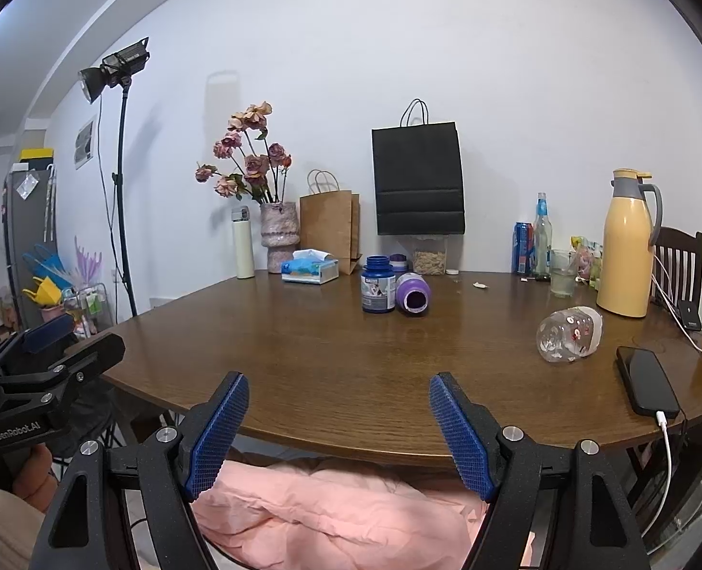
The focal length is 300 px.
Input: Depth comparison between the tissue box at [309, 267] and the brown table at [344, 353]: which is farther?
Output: The tissue box.
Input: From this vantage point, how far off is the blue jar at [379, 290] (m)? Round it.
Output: 0.51 m.
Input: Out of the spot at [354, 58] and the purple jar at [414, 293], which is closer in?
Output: The purple jar at [414, 293].
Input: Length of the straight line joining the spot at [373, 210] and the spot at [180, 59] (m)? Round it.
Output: 1.18 m.
